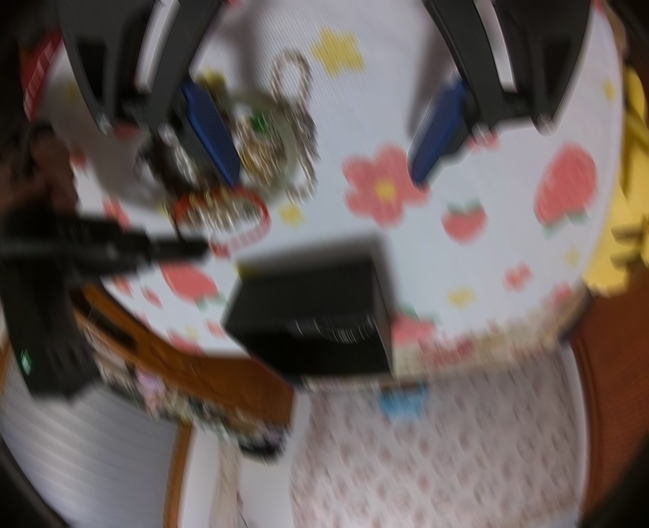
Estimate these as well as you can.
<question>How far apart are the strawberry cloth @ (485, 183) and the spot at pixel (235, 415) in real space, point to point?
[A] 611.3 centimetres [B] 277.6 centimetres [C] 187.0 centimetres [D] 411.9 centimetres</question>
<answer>[C] 187.0 centimetres</answer>
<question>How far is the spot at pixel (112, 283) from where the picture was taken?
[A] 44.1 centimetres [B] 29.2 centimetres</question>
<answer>[B] 29.2 centimetres</answer>
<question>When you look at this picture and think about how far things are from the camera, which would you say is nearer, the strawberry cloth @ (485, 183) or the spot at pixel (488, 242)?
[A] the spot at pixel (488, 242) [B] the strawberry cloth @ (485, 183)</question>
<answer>[B] the strawberry cloth @ (485, 183)</answer>
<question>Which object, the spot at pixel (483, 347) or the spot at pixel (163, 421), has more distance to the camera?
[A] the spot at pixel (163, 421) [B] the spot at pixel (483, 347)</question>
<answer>[A] the spot at pixel (163, 421)</answer>
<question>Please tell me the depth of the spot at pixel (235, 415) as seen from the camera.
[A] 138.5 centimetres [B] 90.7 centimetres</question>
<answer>[A] 138.5 centimetres</answer>
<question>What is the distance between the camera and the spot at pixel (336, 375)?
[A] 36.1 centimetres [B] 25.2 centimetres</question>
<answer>[B] 25.2 centimetres</answer>
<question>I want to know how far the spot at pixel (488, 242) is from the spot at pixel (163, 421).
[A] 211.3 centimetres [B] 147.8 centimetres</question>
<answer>[A] 211.3 centimetres</answer>
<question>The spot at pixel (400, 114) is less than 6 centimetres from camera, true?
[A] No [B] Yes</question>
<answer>[A] No</answer>
